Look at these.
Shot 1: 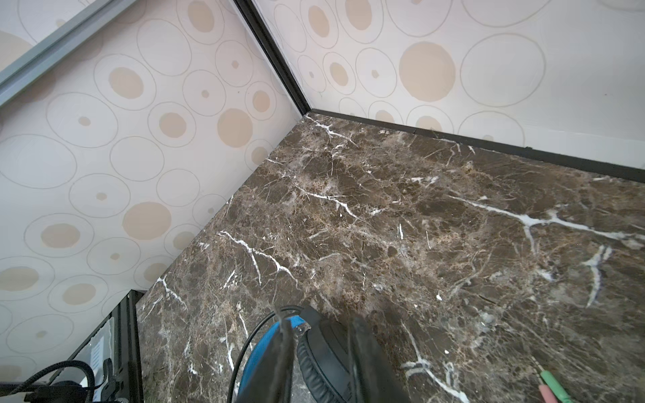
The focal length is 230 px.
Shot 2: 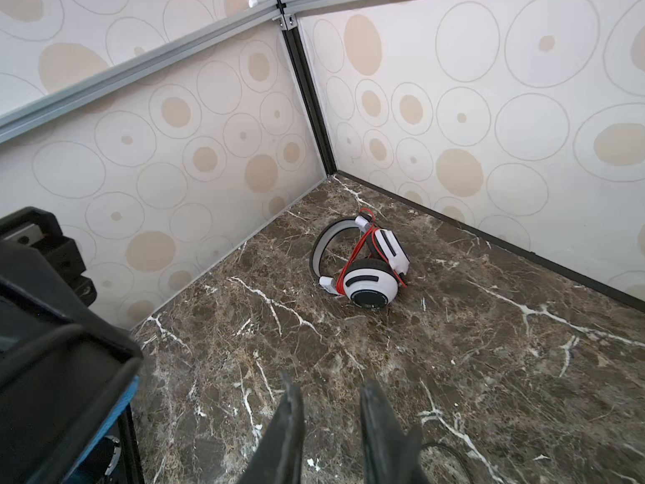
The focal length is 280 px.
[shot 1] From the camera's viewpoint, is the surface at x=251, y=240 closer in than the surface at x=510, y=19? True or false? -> False.
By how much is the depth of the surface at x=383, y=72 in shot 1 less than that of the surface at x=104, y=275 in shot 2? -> 8.1 in.
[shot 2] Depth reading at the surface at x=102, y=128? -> 22.1 in.
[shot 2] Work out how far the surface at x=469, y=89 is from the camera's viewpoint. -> 18.0 in.
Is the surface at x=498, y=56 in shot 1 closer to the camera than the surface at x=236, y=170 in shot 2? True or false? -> True.
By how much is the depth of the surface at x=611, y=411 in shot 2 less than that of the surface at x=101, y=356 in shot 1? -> 7.5 in.
